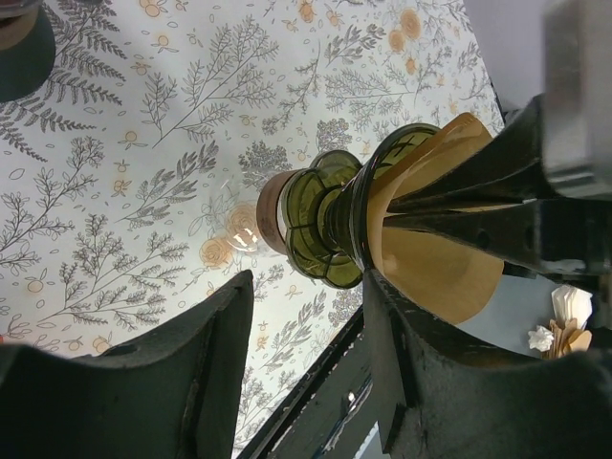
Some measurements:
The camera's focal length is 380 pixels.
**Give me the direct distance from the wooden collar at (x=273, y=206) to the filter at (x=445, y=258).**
approx. 11.7 cm

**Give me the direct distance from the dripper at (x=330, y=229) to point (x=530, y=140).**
approx. 13.7 cm

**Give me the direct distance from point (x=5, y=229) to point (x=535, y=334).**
approx. 83.6 cm

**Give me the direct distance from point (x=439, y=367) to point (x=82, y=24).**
approx. 34.7 cm

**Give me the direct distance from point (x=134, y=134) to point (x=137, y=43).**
approx. 7.5 cm

